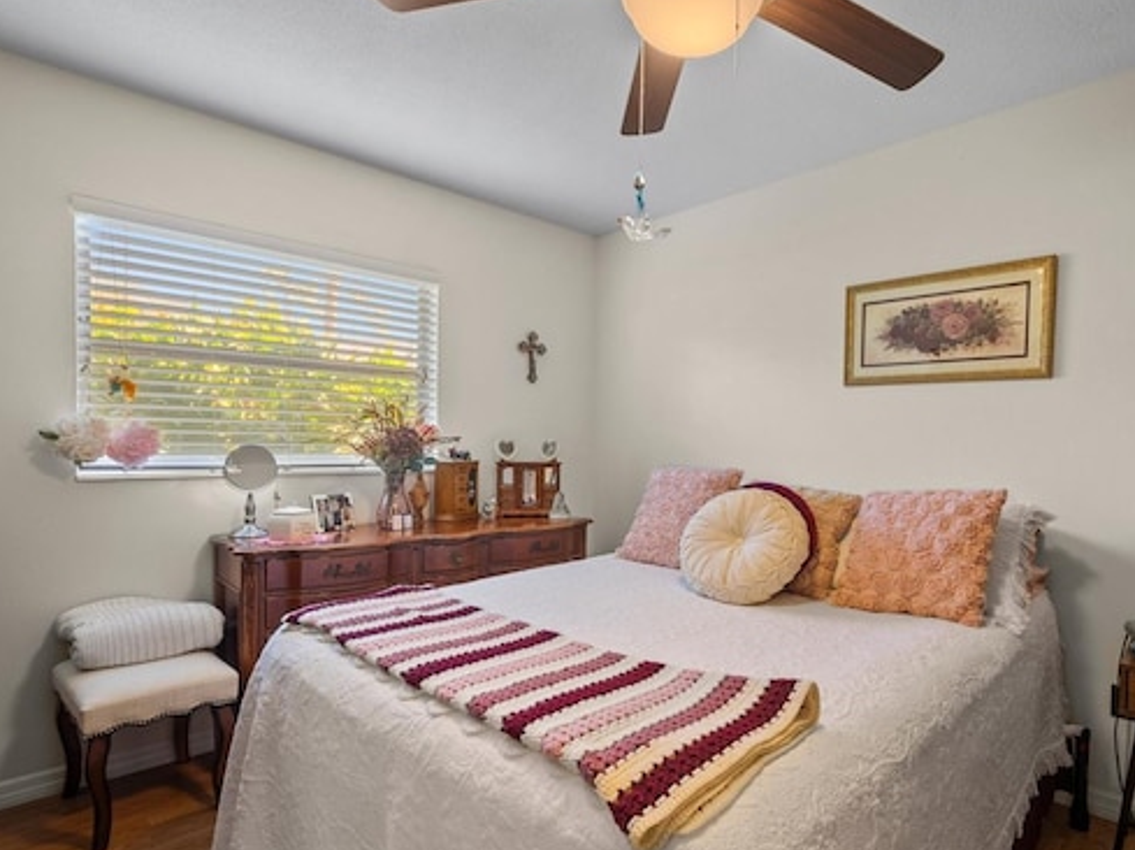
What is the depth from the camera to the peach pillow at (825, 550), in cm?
232.8
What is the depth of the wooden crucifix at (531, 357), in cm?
366.4
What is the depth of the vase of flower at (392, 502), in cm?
290.4
